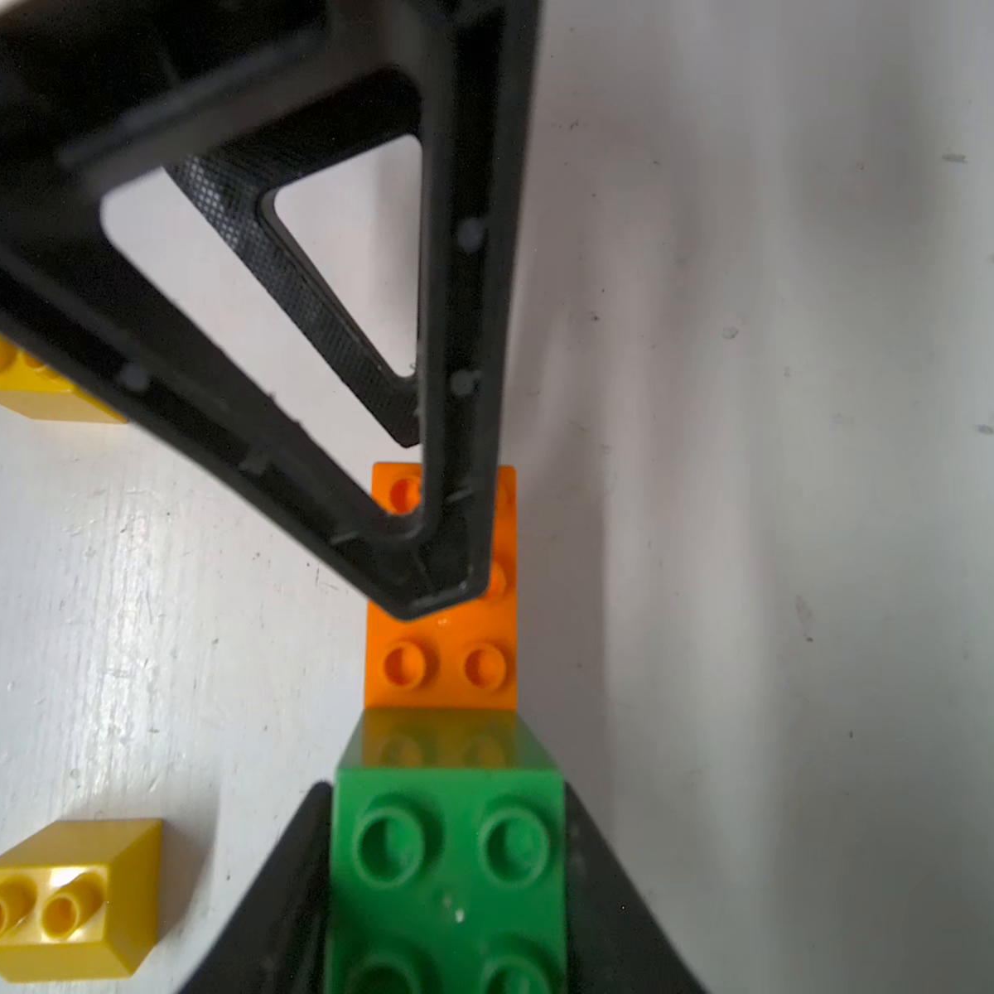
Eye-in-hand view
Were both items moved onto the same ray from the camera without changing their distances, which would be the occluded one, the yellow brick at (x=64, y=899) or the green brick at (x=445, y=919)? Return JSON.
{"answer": "the yellow brick"}

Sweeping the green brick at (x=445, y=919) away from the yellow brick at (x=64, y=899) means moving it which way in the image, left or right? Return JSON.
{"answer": "right"}

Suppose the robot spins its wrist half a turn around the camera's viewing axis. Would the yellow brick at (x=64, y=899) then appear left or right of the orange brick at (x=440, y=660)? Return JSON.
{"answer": "right"}

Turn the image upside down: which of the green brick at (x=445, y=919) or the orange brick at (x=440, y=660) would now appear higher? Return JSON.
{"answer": "the green brick"}

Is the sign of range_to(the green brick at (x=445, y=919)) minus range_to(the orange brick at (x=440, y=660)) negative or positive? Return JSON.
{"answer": "negative"}

